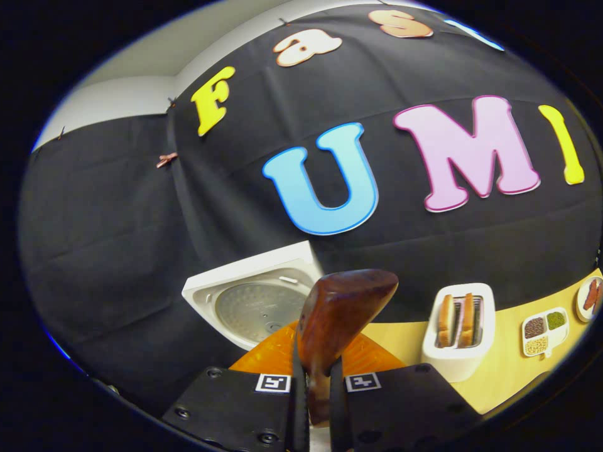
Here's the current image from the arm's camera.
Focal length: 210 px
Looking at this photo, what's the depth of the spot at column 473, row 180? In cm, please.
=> About 35.4 centimetres.
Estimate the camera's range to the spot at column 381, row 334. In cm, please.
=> About 43.1 centimetres.
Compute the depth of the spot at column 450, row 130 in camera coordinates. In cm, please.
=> About 34.4 centimetres.
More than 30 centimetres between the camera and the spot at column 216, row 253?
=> Yes.
